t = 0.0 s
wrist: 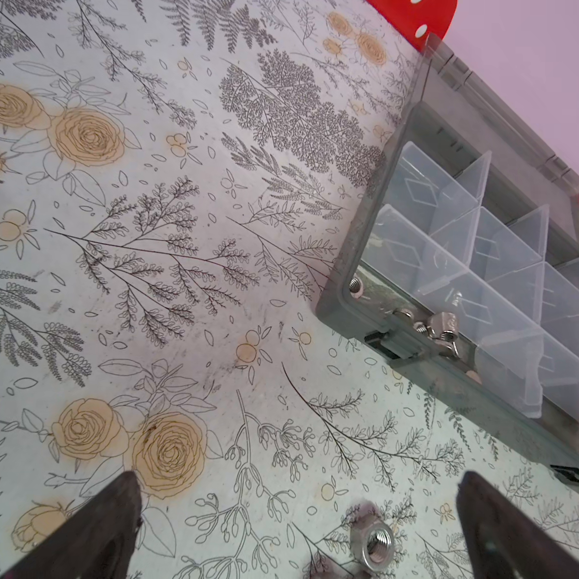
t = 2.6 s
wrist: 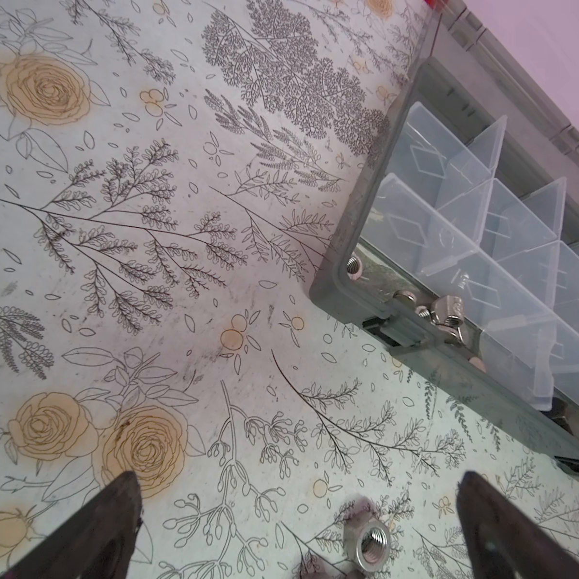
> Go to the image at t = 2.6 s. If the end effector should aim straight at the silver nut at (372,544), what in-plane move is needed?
Right 42 mm and down 108 mm
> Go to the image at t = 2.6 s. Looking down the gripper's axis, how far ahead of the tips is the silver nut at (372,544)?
Around 45 mm
